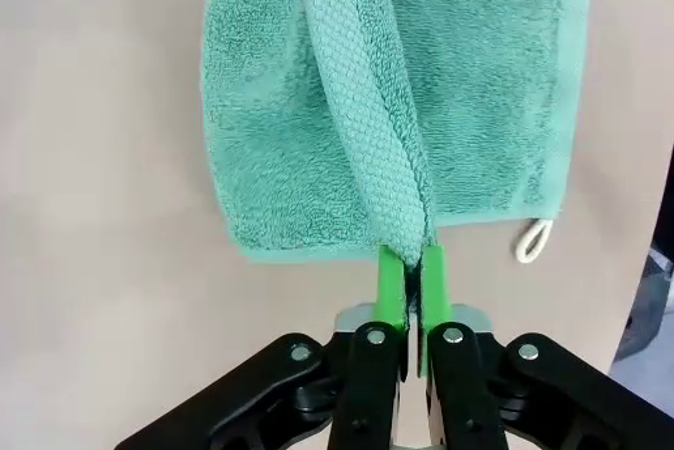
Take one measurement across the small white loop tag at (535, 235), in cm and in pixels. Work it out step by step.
True size ≈ 2.9 cm
Opposite edges: (522, 262), (543, 220)
Apparent size = √((543 − 522)² + (262 − 220)²) = 47 px
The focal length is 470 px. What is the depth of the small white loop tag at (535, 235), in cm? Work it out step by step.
Depth = focal length × true size / apparent size = 470 × 2.9 / 47 = 29.0 cm
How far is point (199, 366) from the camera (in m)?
0.253
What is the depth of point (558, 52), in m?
0.248
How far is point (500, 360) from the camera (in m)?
0.101
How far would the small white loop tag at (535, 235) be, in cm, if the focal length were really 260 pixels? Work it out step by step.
Depth = focal length × true size / apparent size = 260 × 2.9 / 47 = 16.0 cm
